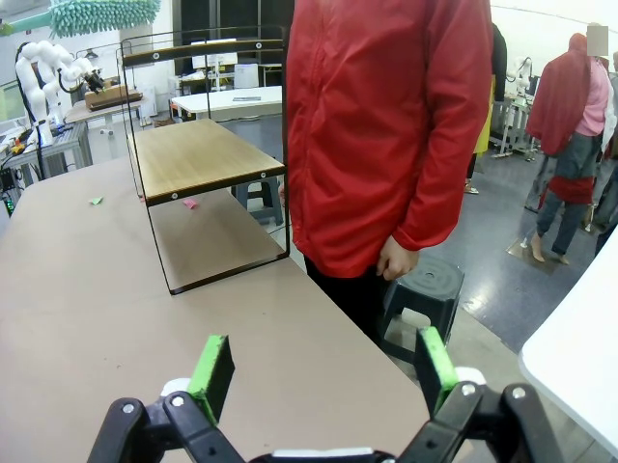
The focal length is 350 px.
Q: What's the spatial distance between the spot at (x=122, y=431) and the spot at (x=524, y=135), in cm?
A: 538.3 cm
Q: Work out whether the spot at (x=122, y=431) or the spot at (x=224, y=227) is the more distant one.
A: the spot at (x=224, y=227)
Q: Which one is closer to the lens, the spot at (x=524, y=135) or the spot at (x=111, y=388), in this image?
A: the spot at (x=111, y=388)
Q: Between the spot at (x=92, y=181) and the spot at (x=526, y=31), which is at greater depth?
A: the spot at (x=526, y=31)
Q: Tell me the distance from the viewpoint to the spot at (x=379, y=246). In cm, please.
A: 67.5 cm
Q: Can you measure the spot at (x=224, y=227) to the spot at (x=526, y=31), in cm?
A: 635.6 cm
